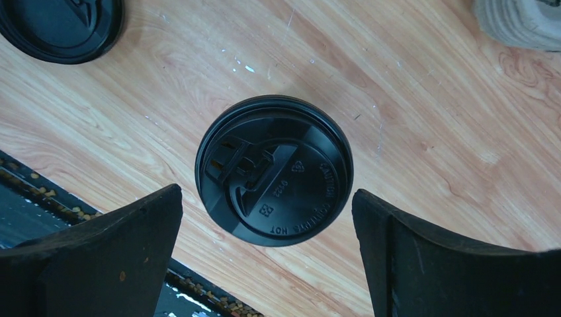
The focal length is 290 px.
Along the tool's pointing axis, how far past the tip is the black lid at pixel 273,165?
About 10 millimetres.
